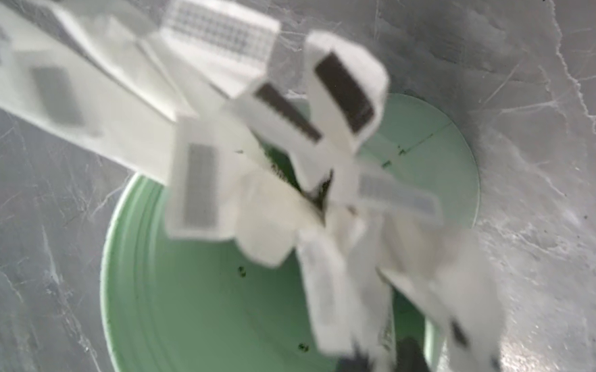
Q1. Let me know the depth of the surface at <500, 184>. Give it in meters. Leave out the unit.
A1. 0.244

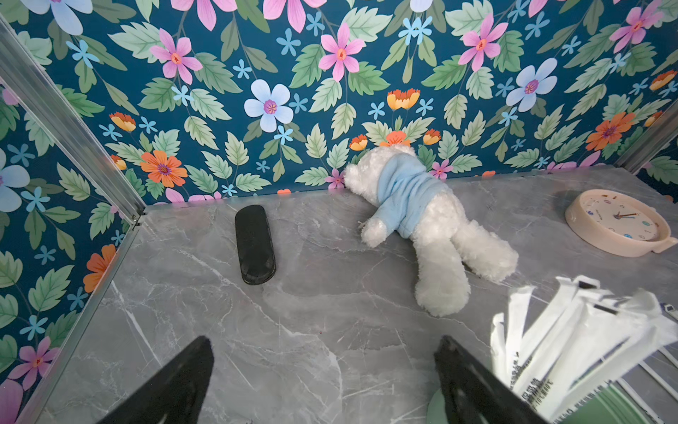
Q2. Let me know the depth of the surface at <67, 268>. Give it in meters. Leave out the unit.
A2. 0.415

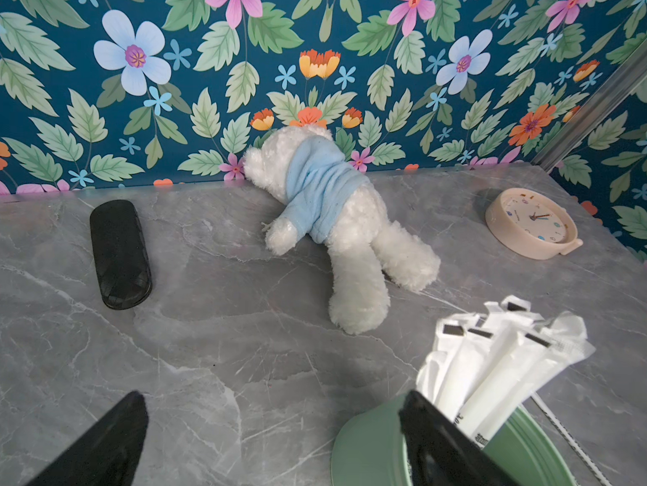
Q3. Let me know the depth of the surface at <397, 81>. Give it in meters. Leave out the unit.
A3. 0.474

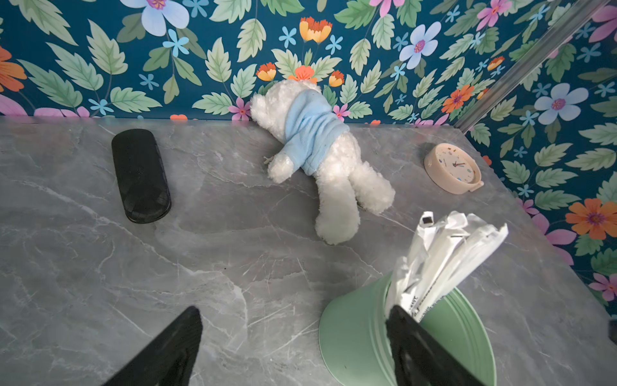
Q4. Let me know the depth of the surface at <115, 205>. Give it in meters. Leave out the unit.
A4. 0.323

